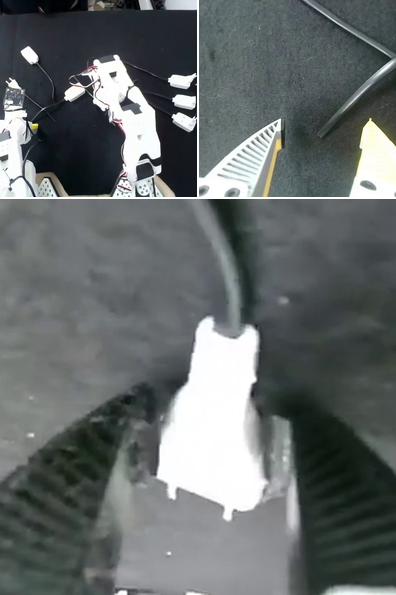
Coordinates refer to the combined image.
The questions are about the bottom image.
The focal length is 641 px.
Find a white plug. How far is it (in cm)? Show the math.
Location: (216, 434)
Edge pixels: (167, 414), (258, 420)
Apparent size = √((258 - 167)² + (420 - 414)²) = 91 px
Physical size ≈ 1.7 cm
Distance from the camera = focal length × physical size / apparent size = 641 × 1.7 / 91 = 12.0 cm
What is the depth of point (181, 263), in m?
0.093
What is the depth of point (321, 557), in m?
0.088
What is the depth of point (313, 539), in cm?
9.1
